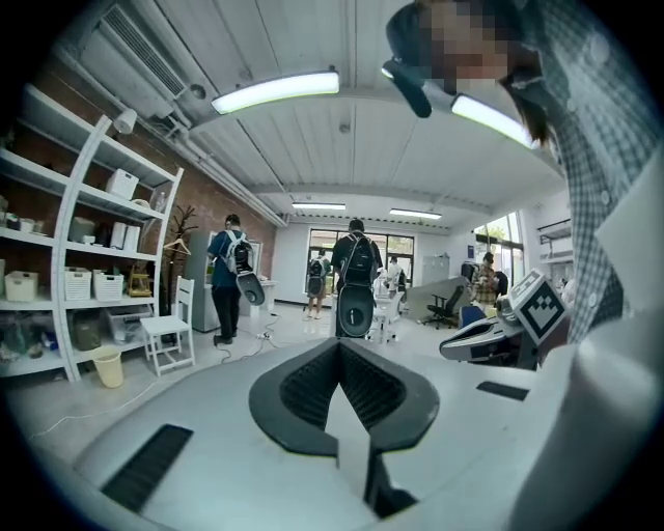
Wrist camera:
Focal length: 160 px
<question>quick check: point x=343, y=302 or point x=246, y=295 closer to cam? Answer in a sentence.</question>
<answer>The nearer one is point x=343, y=302.</answer>
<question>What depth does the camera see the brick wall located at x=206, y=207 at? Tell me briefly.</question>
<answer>About 2.14m.</answer>
